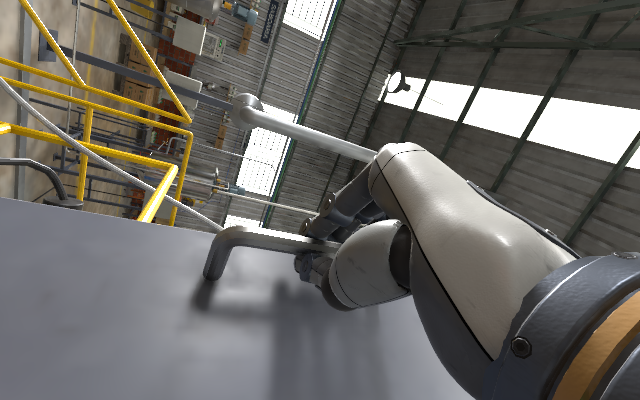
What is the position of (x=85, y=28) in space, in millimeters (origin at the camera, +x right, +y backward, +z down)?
(-2729, -3349, -1996)

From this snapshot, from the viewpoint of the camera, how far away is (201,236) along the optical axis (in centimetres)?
20.0

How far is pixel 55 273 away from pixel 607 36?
6.670m

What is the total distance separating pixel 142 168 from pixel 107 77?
2029mm

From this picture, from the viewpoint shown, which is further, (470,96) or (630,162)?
(470,96)

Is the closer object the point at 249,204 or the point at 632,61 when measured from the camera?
the point at 632,61

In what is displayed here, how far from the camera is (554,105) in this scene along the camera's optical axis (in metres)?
4.800

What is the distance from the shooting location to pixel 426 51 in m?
7.273

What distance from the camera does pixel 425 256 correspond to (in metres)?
0.083

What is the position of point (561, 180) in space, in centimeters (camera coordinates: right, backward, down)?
(384.0, -457.5, -31.0)

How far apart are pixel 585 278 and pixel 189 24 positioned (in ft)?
13.617

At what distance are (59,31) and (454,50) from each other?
7.029 meters

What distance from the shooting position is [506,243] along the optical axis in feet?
0.234

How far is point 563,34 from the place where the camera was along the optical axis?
14.457 ft

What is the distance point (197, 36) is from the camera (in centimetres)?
338.4

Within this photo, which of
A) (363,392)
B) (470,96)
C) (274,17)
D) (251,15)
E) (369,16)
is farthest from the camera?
(369,16)

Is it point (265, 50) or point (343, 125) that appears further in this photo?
point (343, 125)

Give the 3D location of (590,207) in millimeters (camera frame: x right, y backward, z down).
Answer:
(3905, -4154, 108)

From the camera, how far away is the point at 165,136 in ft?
24.038

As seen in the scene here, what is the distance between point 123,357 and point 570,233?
18.642 ft

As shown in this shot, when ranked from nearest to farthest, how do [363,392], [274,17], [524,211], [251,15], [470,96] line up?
[363,392], [251,15], [524,211], [470,96], [274,17]

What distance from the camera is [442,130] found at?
6554 mm

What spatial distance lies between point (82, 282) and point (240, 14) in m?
3.674
